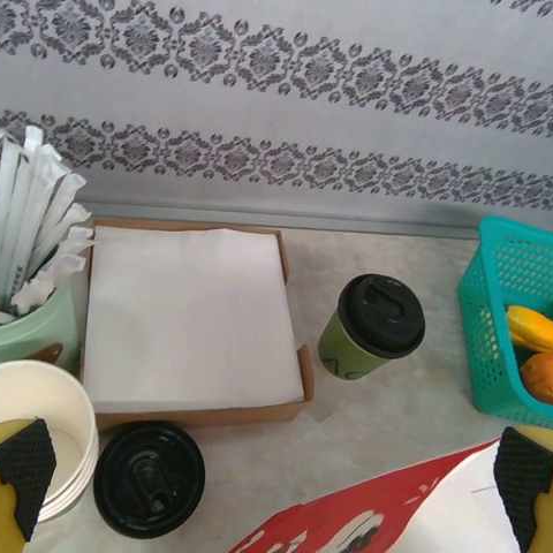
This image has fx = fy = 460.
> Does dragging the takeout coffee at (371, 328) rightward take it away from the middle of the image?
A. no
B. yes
B.
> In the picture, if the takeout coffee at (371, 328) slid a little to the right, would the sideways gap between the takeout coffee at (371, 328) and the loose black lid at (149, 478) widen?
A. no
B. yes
B.
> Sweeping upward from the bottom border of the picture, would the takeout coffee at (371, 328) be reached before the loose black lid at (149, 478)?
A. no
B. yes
A.
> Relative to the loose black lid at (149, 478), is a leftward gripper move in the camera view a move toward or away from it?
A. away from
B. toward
B.
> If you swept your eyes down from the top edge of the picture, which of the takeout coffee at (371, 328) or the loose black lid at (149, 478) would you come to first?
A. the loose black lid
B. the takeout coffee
B.
